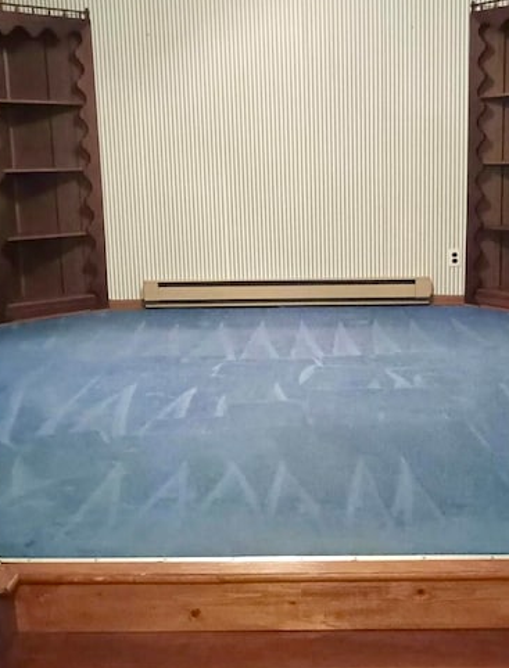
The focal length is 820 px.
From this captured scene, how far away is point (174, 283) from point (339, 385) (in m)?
2.34

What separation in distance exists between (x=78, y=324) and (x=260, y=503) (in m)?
3.00

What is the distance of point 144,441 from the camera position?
293cm

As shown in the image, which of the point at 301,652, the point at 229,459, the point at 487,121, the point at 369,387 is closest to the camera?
the point at 301,652

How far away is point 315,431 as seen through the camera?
295cm

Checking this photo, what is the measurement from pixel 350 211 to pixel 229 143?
36.2 inches

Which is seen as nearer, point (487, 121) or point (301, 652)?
point (301, 652)

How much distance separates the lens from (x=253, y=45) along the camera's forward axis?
530 cm

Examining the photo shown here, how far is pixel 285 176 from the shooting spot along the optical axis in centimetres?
545

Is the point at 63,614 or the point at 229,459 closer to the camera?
the point at 63,614

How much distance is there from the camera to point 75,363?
4.11 m

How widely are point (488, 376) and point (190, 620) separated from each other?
6.67 feet

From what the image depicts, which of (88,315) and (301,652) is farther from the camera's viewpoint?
(88,315)

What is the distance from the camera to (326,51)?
527cm

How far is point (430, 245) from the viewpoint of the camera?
17.8 feet

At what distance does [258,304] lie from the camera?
553 centimetres

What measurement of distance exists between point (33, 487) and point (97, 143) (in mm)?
3383

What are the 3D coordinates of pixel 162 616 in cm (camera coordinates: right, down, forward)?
(-22, 69, 204)

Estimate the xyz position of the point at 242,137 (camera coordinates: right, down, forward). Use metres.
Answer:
(-0.08, -1.30, 5.42)

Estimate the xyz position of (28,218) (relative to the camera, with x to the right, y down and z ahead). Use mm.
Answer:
(-1476, -761, 5466)

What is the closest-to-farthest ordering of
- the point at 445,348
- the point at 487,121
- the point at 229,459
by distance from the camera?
the point at 229,459 → the point at 445,348 → the point at 487,121

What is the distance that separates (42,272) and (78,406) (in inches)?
94.9

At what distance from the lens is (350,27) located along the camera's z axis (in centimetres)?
522
